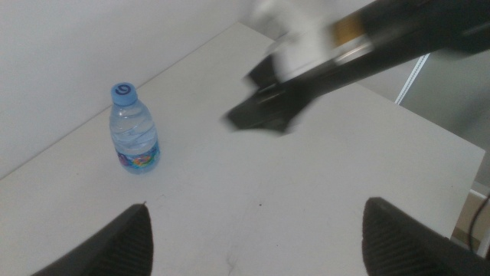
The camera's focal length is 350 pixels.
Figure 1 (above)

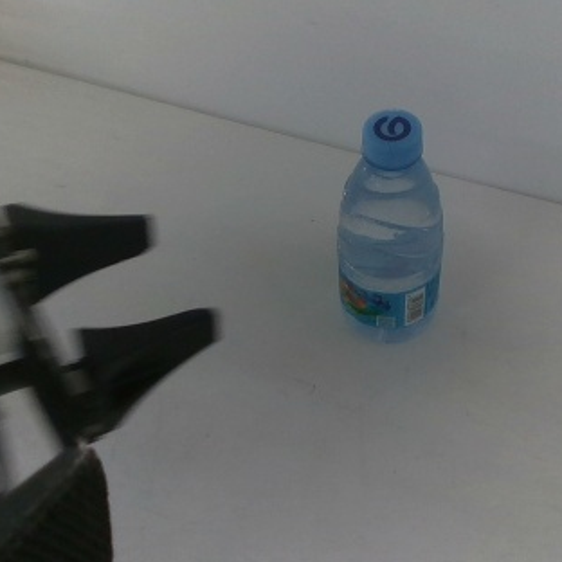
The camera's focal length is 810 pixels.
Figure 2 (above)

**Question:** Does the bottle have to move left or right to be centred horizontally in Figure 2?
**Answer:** left

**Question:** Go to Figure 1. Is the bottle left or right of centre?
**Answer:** left

